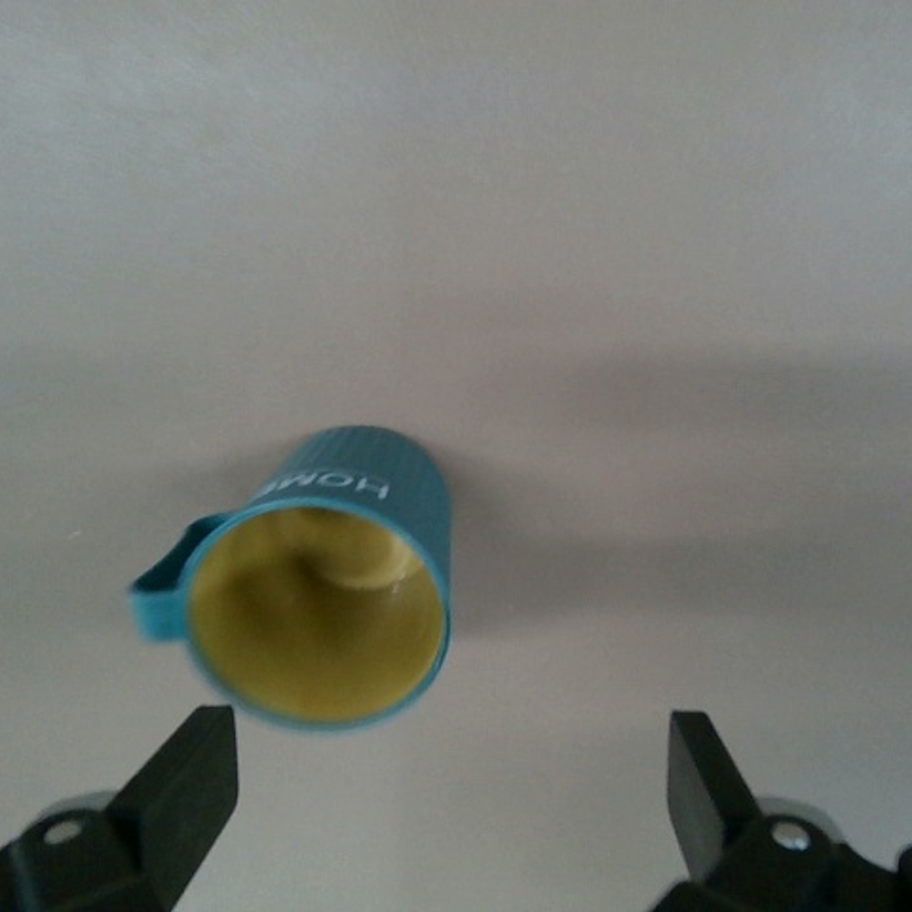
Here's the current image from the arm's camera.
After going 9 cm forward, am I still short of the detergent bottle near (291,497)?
not in the image

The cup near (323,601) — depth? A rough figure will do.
30 cm

